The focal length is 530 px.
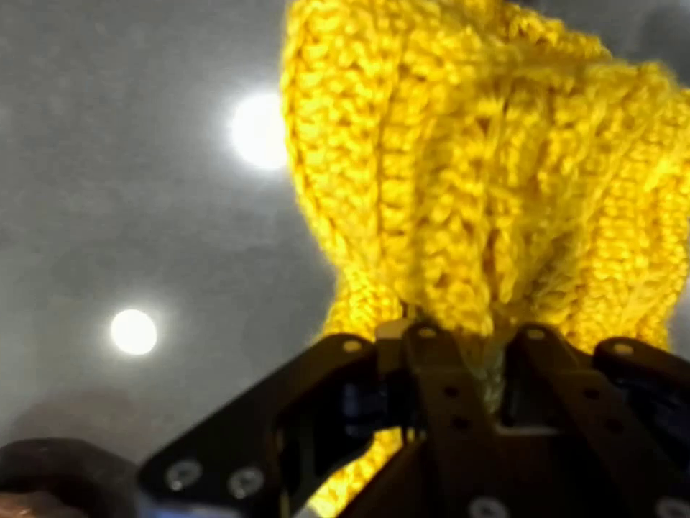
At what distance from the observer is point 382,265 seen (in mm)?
137

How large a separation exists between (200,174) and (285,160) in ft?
0.127

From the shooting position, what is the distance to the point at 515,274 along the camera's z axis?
13.2 cm

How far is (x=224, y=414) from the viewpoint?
9.8 cm

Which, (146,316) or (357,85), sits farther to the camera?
(146,316)

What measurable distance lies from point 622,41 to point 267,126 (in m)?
0.131

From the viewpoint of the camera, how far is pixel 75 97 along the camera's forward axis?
8.95 inches

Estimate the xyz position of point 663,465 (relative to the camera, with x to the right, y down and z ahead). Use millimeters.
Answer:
(47, 30, 76)

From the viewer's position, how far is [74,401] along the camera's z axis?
10.70 inches

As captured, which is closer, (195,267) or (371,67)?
(371,67)

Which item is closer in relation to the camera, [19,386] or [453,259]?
[453,259]

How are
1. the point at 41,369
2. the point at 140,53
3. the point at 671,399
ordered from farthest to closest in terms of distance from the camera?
the point at 41,369, the point at 140,53, the point at 671,399

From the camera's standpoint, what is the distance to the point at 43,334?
265 mm

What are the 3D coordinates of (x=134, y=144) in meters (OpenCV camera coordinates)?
(-0.090, -0.049, 0.227)

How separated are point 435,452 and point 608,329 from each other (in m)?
0.094

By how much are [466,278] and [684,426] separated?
5.4 centimetres

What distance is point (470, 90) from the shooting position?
0.127 metres

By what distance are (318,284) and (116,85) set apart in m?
0.118

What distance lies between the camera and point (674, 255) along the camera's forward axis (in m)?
0.149

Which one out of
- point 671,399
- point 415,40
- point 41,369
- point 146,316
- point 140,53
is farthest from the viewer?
point 41,369

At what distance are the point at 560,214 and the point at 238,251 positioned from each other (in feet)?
0.453

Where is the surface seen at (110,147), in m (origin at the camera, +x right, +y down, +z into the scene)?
(-0.101, -0.048, 0.230)

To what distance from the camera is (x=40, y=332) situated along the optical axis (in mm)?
265
